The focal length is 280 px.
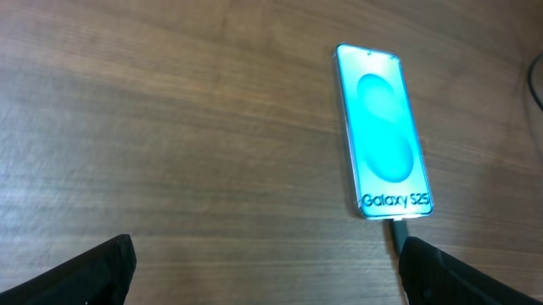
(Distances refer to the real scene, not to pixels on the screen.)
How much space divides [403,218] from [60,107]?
23.5 centimetres

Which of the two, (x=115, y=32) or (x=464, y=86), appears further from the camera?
(x=464, y=86)

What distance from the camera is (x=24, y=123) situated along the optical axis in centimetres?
14.0

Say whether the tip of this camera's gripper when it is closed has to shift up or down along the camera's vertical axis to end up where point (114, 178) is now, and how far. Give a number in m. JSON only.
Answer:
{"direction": "up", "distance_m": 0.020}

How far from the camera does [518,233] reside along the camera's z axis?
26.0cm

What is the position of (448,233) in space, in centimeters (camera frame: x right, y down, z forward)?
(14.6, 6.7, 22.6)

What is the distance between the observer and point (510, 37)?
1.252ft

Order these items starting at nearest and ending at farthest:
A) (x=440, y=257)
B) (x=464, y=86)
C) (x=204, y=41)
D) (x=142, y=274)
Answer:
(x=440, y=257)
(x=142, y=274)
(x=204, y=41)
(x=464, y=86)

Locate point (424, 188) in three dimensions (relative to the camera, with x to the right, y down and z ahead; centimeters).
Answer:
(12.2, 2.8, 21.8)

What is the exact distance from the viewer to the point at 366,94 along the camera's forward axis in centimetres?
22.8

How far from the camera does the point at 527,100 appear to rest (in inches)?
13.56

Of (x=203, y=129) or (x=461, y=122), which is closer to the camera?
(x=203, y=129)

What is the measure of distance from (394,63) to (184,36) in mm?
184

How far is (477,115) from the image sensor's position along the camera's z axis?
11.54 inches

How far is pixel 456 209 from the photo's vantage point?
0.238 m

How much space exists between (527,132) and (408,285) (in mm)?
351

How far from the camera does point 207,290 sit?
14.9 centimetres

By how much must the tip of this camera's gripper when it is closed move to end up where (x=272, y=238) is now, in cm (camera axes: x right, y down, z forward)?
(0.1, 1.9, 7.5)

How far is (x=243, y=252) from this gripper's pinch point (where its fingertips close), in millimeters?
73

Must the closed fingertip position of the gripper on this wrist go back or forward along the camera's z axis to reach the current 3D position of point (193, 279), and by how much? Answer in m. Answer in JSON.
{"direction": "forward", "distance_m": 0.053}

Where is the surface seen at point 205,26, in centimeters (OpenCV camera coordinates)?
(-4.8, -9.2, 19.9)

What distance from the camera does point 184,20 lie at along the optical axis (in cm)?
19.4

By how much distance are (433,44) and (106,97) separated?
325 millimetres

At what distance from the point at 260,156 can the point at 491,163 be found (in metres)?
0.250

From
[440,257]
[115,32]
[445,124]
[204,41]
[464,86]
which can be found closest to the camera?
[440,257]

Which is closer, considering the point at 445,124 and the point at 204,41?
the point at 204,41

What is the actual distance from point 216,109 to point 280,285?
0.385ft
